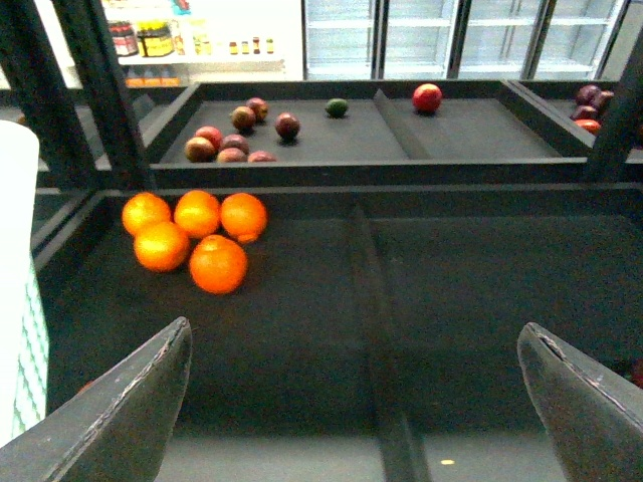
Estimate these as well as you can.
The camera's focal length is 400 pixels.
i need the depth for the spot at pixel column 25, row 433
6.3 centimetres
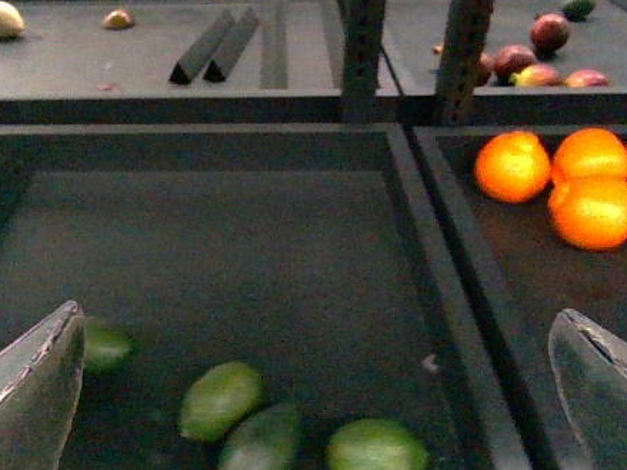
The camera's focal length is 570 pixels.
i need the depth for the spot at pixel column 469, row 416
50.8 centimetres
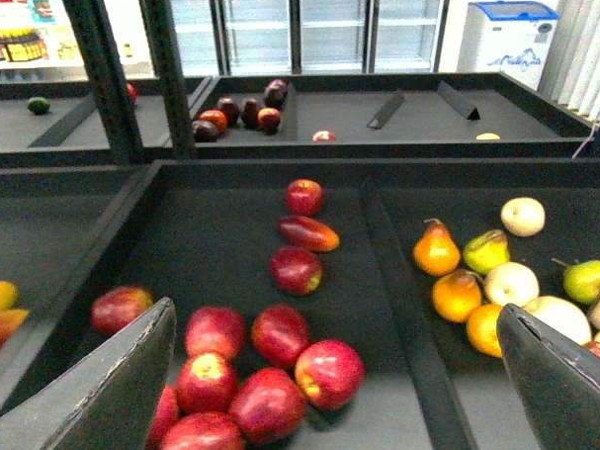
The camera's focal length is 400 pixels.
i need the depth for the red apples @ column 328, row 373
48.2 centimetres
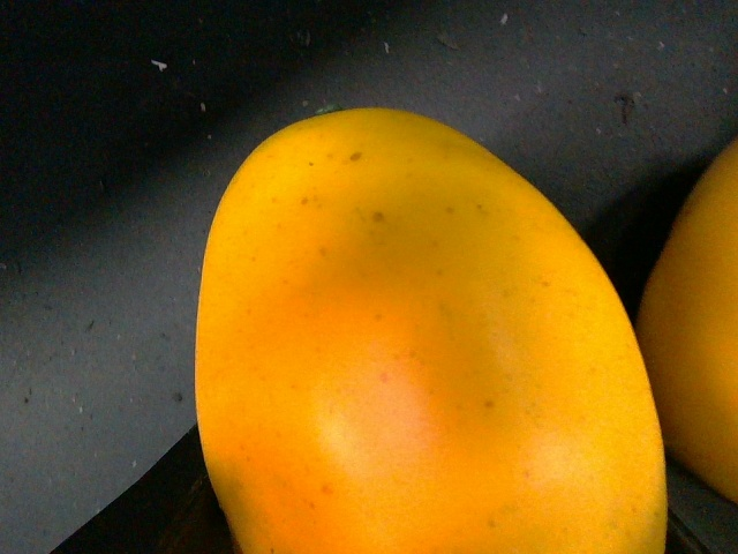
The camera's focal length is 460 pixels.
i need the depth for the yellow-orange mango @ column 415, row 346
5.6 centimetres
